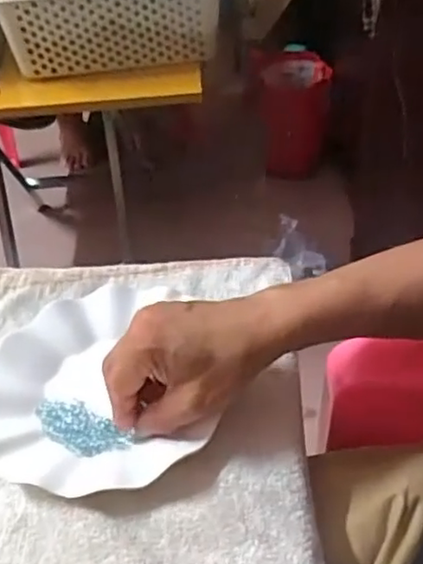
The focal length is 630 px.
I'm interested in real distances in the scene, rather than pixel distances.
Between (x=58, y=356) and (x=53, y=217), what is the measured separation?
1.072 meters

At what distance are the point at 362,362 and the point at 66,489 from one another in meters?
0.241

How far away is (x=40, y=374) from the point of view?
1.650 feet

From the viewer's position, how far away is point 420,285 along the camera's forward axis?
0.438 m

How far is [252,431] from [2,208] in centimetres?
93.7

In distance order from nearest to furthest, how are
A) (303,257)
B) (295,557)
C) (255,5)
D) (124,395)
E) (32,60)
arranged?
(295,557) → (124,395) → (32,60) → (303,257) → (255,5)

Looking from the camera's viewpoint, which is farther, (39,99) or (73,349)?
(39,99)

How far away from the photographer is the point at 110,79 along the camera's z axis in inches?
36.12

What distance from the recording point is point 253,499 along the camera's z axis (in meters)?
0.415

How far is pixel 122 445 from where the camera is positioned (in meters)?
0.452

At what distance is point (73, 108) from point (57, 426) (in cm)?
59.5

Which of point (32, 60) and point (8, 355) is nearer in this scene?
point (8, 355)

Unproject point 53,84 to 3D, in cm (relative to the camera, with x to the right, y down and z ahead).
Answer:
(-21.9, -27.5, 90.8)

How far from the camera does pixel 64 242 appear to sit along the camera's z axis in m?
1.576

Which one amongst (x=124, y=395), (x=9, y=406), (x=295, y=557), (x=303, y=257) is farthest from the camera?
(x=303, y=257)

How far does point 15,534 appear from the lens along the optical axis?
417mm

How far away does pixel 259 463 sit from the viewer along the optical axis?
43.2 centimetres

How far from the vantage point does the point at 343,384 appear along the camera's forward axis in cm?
48.3

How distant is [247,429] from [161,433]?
2.36 inches

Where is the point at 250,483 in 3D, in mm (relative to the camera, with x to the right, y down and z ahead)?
(26, 137, 422)

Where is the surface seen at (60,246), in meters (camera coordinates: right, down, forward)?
(-0.364, -0.086, 1.577)

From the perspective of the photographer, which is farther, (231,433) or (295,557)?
(231,433)

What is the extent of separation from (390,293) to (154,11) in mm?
588
